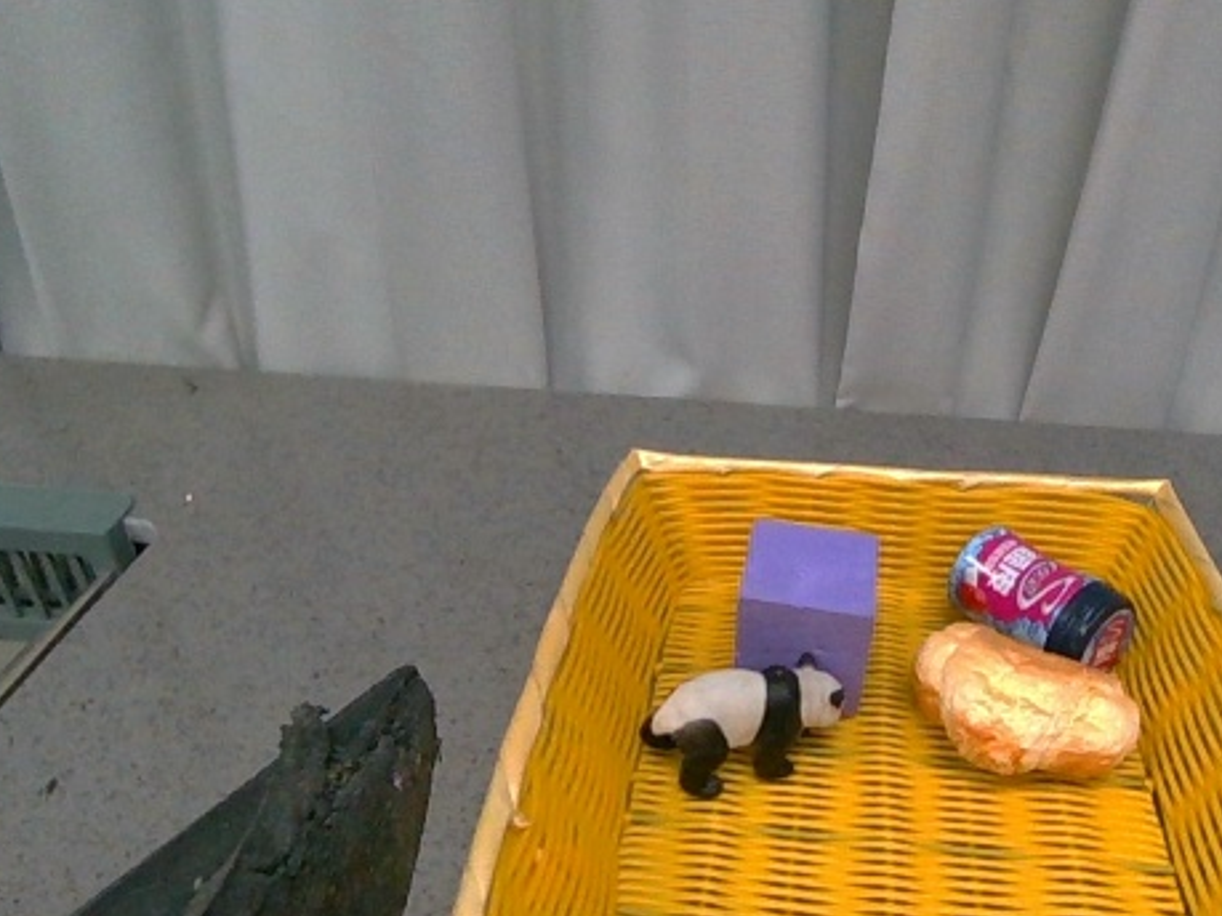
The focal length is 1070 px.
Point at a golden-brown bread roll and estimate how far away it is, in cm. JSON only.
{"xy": [1020, 706], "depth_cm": 42.5}
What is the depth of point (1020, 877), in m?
0.414
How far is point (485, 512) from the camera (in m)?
0.613
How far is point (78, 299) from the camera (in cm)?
71.7
